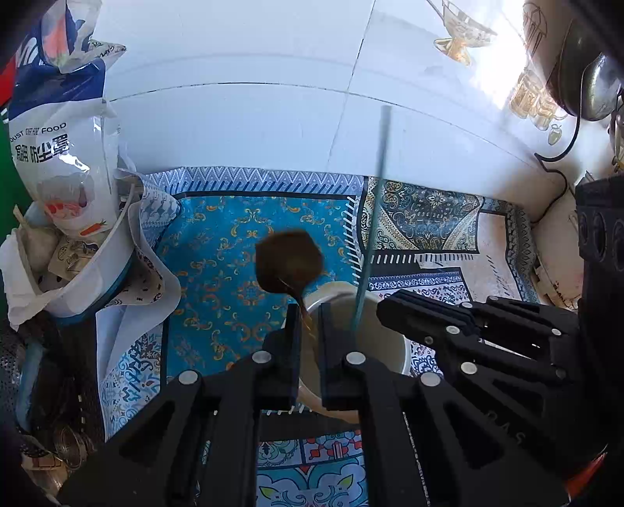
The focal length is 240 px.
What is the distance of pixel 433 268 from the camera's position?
0.316 metres

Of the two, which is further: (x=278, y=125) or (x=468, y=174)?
(x=468, y=174)

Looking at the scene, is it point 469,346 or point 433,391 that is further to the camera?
point 469,346

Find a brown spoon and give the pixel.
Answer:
(289,261)

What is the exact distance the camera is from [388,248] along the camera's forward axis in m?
0.319

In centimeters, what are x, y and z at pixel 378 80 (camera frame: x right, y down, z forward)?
(6.6, -17.0, 18.7)

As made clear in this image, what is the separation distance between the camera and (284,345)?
8.7 cm

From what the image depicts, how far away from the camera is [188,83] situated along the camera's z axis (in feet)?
0.532

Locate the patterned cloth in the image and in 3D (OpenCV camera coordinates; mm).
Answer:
(218, 250), at (-111, -2, 268)

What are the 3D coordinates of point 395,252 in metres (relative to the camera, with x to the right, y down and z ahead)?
(0.114, 0.001, 0.318)

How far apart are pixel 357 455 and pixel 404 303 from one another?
0.178 metres

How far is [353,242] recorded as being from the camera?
0.313 m

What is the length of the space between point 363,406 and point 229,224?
266 millimetres

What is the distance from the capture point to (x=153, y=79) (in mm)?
145

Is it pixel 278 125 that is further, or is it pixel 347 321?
pixel 278 125

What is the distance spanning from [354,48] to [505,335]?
25.0 centimetres

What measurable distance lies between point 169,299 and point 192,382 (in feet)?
0.518

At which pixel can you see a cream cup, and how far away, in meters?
[384,343], 0.160 meters

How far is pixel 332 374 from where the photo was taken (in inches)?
2.89

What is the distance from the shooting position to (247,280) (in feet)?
0.839
